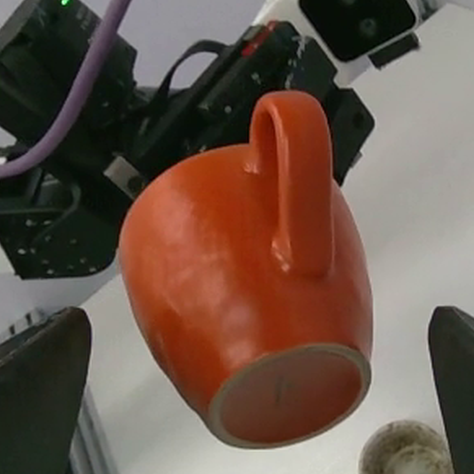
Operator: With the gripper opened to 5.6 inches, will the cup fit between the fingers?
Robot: yes
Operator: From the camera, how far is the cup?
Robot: about 5.3 inches
